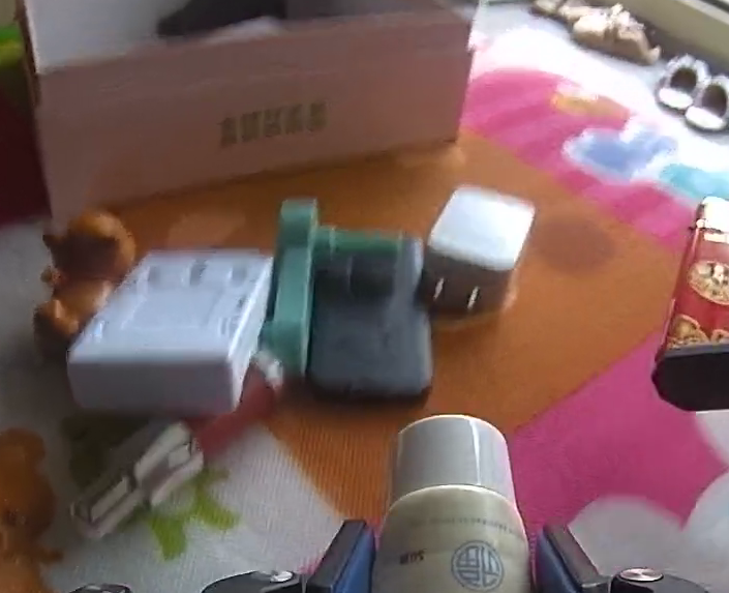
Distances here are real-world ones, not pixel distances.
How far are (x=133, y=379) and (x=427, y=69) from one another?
0.696 feet

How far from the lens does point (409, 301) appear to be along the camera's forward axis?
10.66 inches

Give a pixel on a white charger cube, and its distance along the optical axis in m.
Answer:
[475, 253], 0.274 m

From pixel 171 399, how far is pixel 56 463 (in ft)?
0.152

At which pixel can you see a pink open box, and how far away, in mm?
(243, 86), 310 mm

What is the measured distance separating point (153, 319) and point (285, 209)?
71 mm

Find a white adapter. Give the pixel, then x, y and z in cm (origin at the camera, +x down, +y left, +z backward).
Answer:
(170, 344), at (1.2, 5.2, -20.3)

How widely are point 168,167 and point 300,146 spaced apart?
60 mm

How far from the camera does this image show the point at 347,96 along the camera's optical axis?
335 millimetres

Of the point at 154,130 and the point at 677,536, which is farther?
the point at 154,130

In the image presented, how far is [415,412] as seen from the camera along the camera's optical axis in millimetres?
242

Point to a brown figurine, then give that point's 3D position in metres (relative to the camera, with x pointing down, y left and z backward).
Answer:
[80,277], at (-0.007, 0.094, -0.244)

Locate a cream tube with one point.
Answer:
(453, 583)

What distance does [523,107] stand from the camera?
418mm

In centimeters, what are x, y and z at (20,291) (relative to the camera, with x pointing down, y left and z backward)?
(-0.4, 13.0, -27.2)

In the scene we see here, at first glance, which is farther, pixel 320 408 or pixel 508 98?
pixel 508 98

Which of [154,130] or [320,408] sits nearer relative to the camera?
[320,408]

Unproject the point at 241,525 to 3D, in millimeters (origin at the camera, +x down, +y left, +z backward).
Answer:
(62, 35, -205)

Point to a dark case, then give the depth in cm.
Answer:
(369, 336), 25.7 cm

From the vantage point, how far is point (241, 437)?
0.229 meters

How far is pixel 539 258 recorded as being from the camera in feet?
1.021

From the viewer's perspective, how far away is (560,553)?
0.392 feet

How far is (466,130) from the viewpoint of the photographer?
0.390 meters
